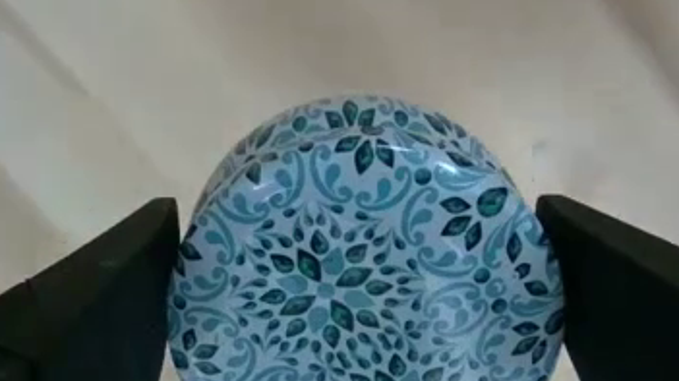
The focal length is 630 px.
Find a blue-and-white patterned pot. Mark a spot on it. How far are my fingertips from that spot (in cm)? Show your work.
Where the fingertips would meet: at (374, 234), depth ≈ 10.9 cm
Blue-and-white patterned pot: at (368, 298), depth ≈ 9.0 cm
Forward = object depth − fingertip depth = 9.0 − 10.9 = -1.9 cm
Right of the fingertips ≈ -0.3 cm
Down from the fingertips ≈ 0.6 cm
Total distance = √(forward² + right² + down²) = √((-1.9)² + (-0.3)² + 0.6²) = 2.0 cm
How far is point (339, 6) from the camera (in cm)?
16.8
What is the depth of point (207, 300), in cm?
9.1
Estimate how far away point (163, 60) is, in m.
0.183
